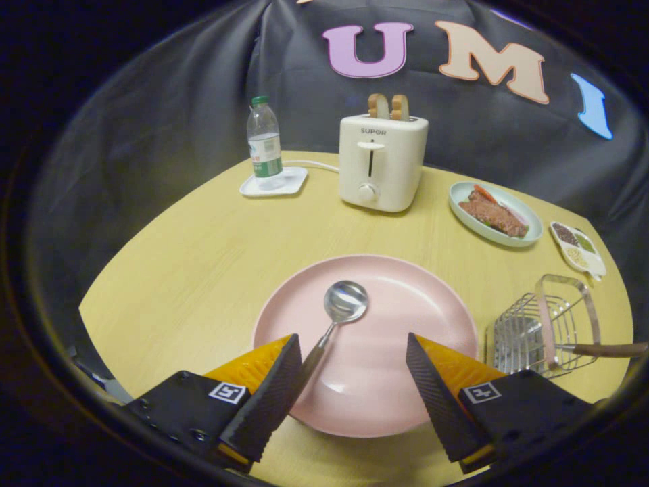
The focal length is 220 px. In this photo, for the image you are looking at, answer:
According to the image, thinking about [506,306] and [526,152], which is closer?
[506,306]

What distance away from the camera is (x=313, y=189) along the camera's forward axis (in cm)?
44.0

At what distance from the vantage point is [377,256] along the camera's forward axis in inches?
9.51

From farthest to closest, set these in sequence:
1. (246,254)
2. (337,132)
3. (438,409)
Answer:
1. (337,132)
2. (246,254)
3. (438,409)

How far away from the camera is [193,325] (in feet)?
0.726

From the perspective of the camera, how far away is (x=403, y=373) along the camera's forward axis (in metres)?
0.158

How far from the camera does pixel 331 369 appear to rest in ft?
0.558

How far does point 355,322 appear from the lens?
0.207 metres

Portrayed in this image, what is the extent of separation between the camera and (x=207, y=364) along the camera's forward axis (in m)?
0.181

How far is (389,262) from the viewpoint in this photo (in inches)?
9.39

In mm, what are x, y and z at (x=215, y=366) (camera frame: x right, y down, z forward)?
(-124, 145, 180)

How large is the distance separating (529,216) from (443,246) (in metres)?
0.246

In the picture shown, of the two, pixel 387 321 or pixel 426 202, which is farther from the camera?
pixel 426 202

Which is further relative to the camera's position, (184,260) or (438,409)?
(184,260)

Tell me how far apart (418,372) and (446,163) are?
65.1 cm

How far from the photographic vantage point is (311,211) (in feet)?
1.237

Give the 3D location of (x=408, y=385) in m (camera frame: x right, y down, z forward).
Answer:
(0.068, 0.145, 0.146)

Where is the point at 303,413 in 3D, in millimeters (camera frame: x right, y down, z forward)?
(-26, 156, 127)

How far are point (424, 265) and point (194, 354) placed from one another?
0.313 meters

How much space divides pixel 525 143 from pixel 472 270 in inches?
20.60

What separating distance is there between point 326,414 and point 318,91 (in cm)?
83.6

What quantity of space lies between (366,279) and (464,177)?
455mm

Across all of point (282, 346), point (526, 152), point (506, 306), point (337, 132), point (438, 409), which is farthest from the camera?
point (337, 132)
